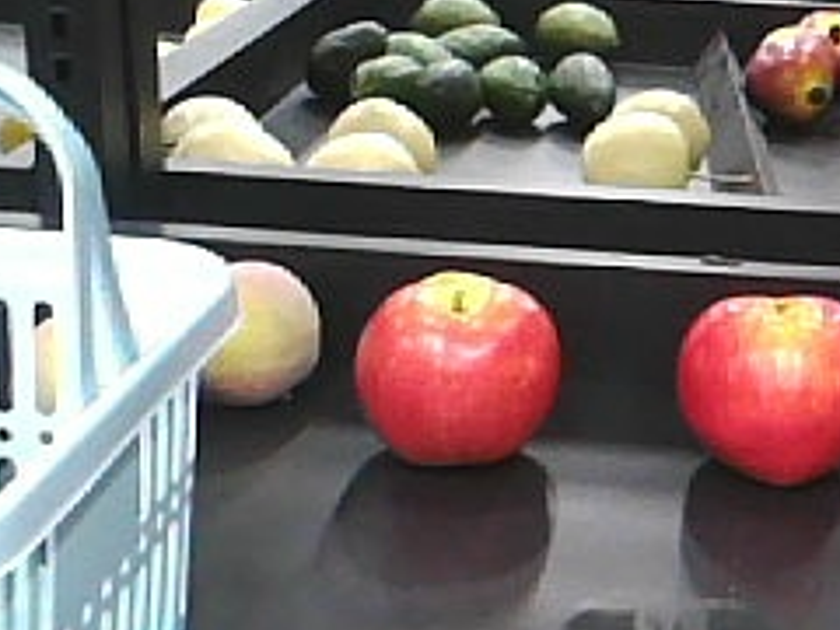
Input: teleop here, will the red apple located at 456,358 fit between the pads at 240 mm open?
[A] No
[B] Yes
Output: [B] Yes
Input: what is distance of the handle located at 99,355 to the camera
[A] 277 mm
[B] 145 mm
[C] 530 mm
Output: [C] 530 mm
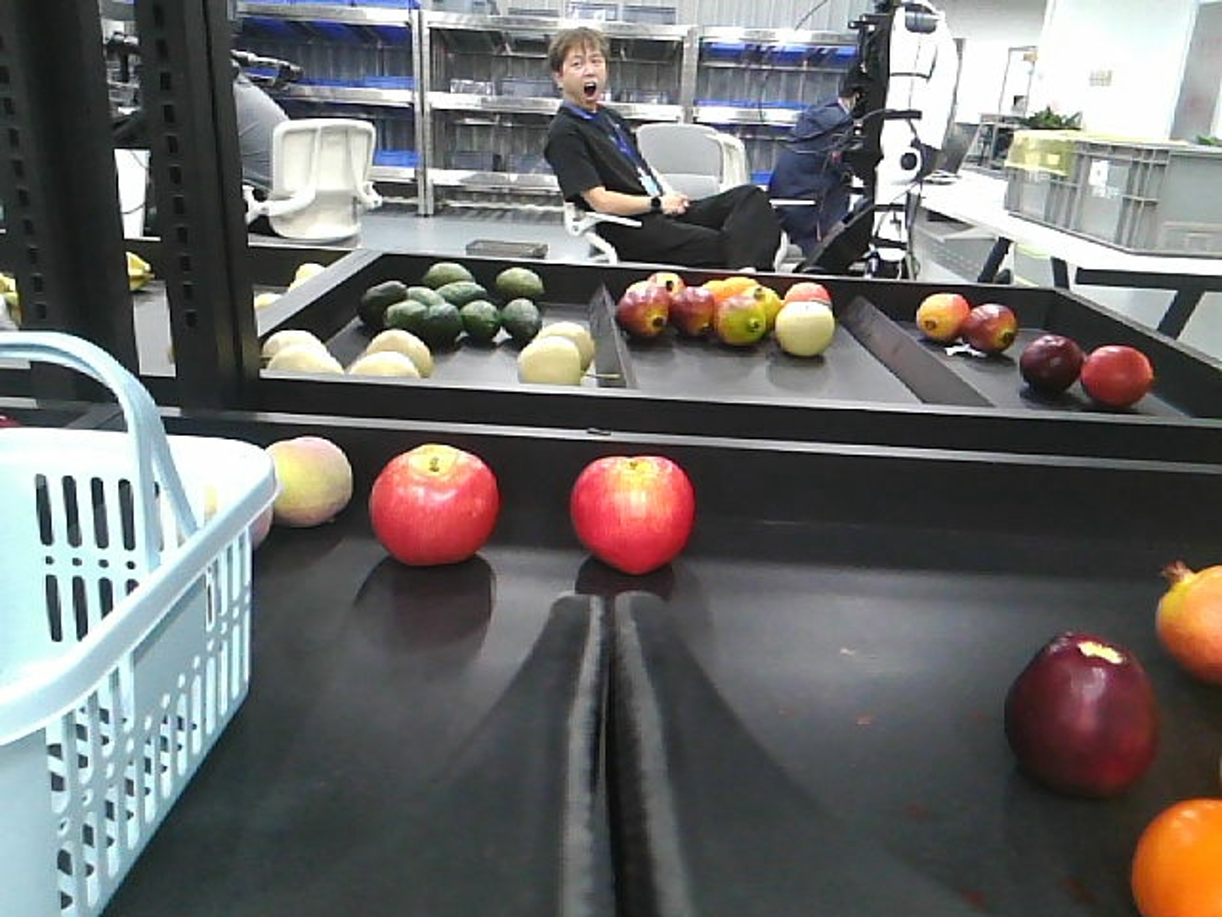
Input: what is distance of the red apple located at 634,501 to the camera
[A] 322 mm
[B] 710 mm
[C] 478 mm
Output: [B] 710 mm
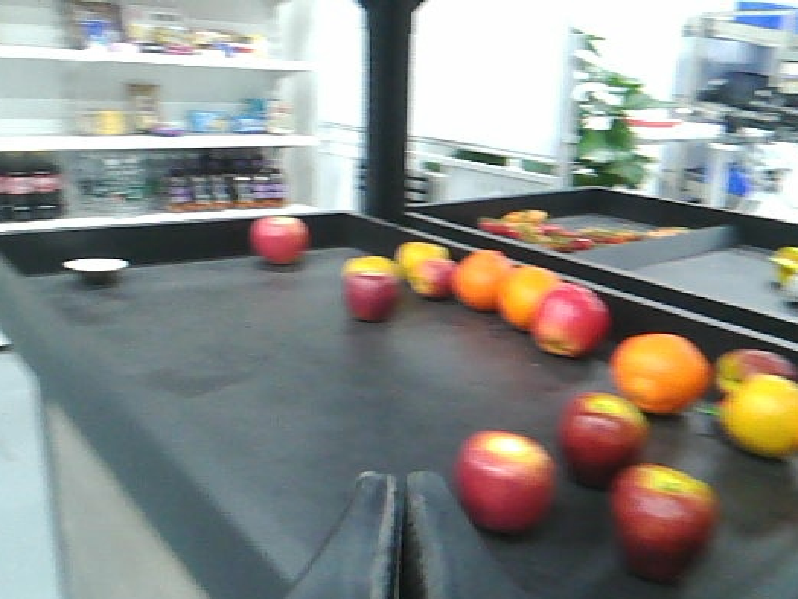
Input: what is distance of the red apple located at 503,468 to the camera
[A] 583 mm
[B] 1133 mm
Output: [A] 583 mm
